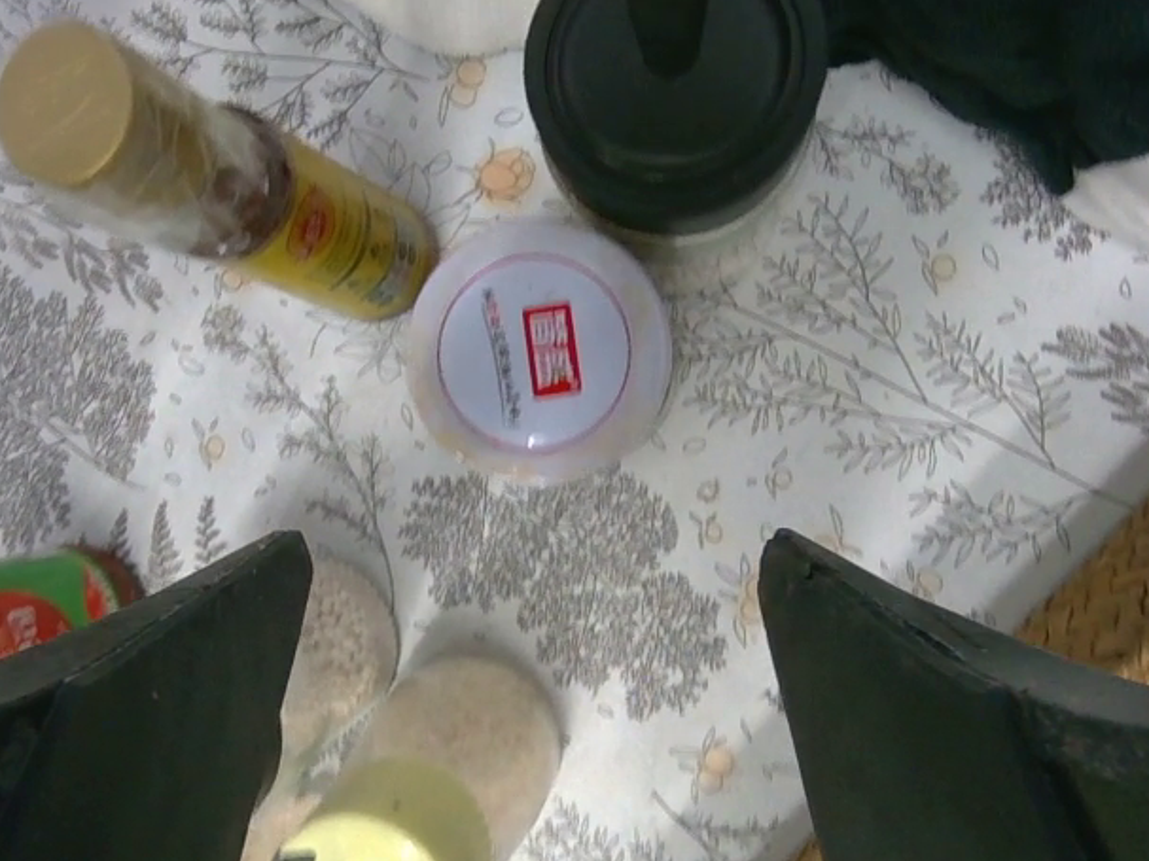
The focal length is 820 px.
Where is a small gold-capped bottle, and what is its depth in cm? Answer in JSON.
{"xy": [161, 163], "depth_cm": 15.0}
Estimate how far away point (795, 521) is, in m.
0.267
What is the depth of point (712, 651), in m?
0.273
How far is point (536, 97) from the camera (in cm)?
17.3
